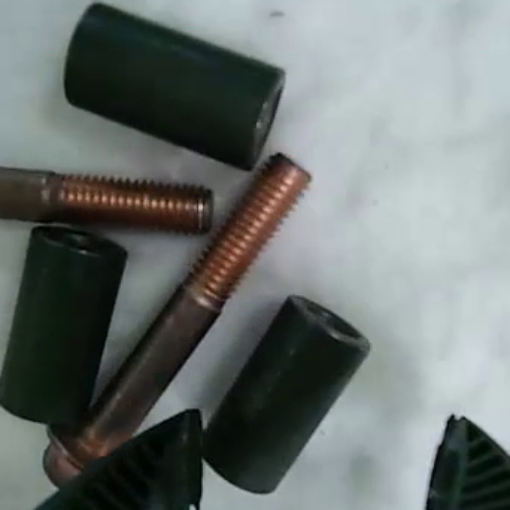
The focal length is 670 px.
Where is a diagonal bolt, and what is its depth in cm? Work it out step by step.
Location: (181, 313)
Edges: (56, 482), (300, 167)
Span in pixels = √((300 - 56)² + (482 - 167)²) = 398 px
True span ≈ 8.0 cm
Distance = focal length · true span / span in pixels = 670 · 8.0 / 398 = 13.5 cm
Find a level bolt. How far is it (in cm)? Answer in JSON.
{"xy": [2, 190], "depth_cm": 12.5}
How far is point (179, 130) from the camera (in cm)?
11.6
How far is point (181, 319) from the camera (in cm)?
12.9
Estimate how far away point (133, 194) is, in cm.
12.4
